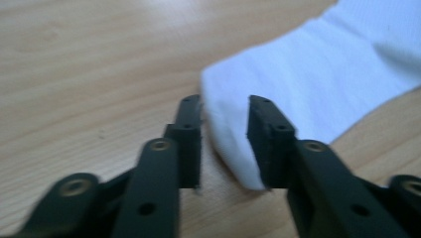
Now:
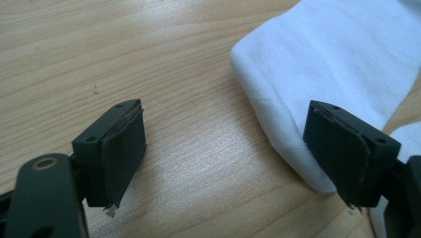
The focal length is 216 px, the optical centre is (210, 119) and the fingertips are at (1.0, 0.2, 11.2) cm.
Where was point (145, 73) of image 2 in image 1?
[146, 121]
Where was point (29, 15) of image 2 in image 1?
[45, 53]
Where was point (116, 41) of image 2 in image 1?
[122, 85]
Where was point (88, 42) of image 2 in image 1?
[97, 85]
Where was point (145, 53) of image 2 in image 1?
[147, 100]
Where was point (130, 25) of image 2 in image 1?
[135, 70]
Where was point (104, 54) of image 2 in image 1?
[110, 98]
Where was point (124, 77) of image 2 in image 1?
[128, 124]
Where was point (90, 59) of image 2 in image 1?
[98, 103]
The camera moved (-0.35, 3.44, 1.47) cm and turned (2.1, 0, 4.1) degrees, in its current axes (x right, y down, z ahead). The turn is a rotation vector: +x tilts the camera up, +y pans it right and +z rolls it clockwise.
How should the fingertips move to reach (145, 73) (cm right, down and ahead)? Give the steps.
Same point in image 1: (146, 121)
Lens distortion: small
With the camera's turn undone = (146, 121) rotated by (-2.1, 0, -4.1) degrees = (147, 133)
Parallax in y = 133 - 73 = 60 px
Pixels from centre = 133 - 119 = 14 px
Depth = (focal length * move down - pixels from centre * move ahead) / parallax = (216 * 3.44 - 14 * 1.47) / 60 = (743.04 - 20.58) / 60 = 722.46 / 60 = 12.0 cm
Right of the camera = (x - centre x) * depth / focal length = (145 - 210) * 12.0 / 216 = -3.6 cm
Down from the camera = (y - centre y) * depth / focal length = (73 - 119) * 12.0 / 216 = -2.6 cm
Offset = (right, down, depth) - fingertips = (-3.6, -2.6, 12.0) - (1.0, 0.2, 11.2) = (-4.6, -2.8, 0.8) cm
Is that point where the fingertips would close? no
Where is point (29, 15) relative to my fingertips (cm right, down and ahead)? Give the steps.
Same point in image 1: (45, 53)
Lens distortion: small
With the camera's turn undone = (45, 53) rotated by (-2.1, 0, -4.1) degrees = (43, 73)
Parallax in y = 73 - 15 = 58 px
Pixels from centre = 73 - 119 = -46 px
Depth = (focal length * move down - pixels from centre * move ahead) / parallax = (216 * 3.44 - (-46) * 1.47) / 58 = (743.04 - (-67.62)) / 58 = 810.66 / 58 = 14.0 cm
Right of the camera ≈ -11.9 cm
Down from the camera ≈ -6.8 cm
Offset = (right, down, depth) - fingertips = (-11.9, -6.8, 14.0) - (1.0, 0.2, 11.2) = (-12.9, -7.0, 2.8) cm
Is that point where the fingertips would close? no
